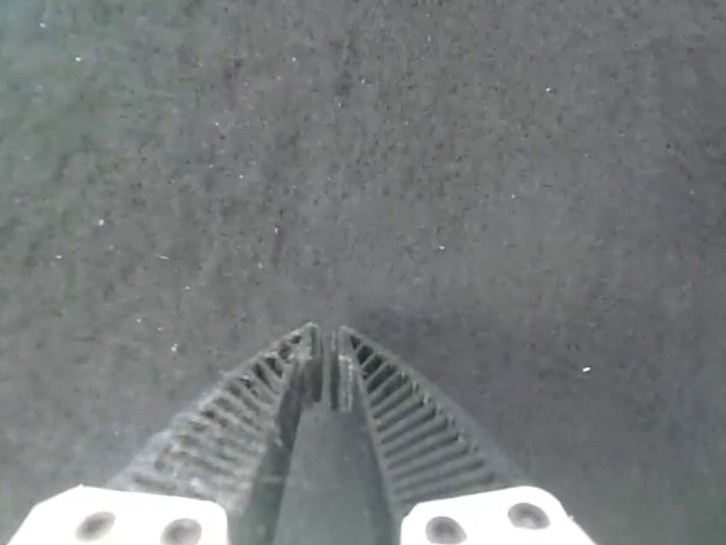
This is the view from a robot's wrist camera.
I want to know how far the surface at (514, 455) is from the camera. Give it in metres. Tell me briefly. Depth: 0.132 m.
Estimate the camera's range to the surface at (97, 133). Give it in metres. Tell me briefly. About 0.142 m.
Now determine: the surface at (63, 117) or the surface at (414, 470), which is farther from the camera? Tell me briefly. The surface at (63, 117) is the farther one.
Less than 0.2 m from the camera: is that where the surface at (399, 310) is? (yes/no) Yes
